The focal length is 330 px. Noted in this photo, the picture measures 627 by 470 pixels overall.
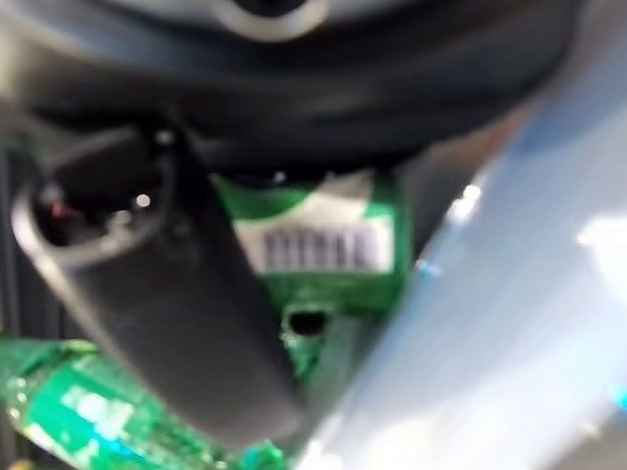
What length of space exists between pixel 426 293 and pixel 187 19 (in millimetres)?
89

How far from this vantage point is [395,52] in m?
0.05

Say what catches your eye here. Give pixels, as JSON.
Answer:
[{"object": "barcode", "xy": [320, 242]}]

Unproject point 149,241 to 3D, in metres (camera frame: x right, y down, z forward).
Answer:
(-0.021, 0.001, 0.043)

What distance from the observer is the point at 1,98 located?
0.05 meters

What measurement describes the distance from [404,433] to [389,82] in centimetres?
9.7

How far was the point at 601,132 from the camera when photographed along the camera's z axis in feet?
0.27

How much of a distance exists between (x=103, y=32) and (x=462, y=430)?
4.93 inches

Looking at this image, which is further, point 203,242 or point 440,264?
point 440,264

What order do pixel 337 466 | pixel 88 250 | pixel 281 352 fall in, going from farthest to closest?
1. pixel 337 466
2. pixel 281 352
3. pixel 88 250

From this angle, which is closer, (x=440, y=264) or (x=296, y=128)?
(x=296, y=128)

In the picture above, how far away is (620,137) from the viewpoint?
79mm

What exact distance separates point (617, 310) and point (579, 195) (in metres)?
0.03

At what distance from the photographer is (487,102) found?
0.06m

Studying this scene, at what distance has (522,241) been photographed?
91 mm

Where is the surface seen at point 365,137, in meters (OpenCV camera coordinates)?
(0.011, -0.020, 0.069)

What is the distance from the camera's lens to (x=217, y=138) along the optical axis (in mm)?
63

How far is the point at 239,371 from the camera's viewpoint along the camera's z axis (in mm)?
70
